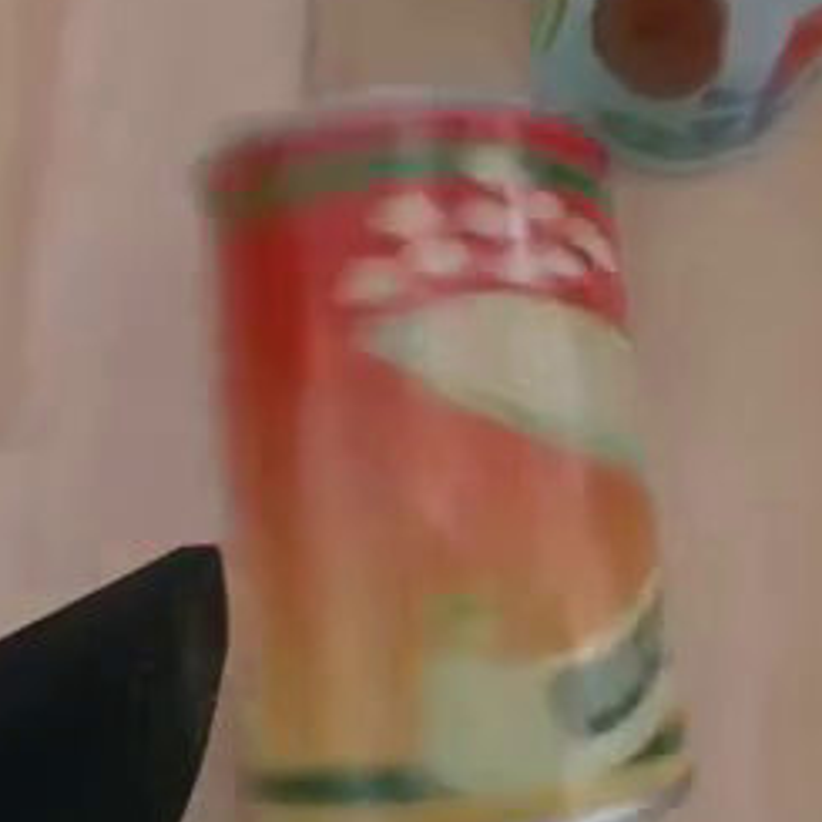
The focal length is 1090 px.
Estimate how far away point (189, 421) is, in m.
0.20
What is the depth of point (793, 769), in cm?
20.2
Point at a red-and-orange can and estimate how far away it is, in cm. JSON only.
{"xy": [441, 474], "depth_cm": 13.7}
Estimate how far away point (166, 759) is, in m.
0.09
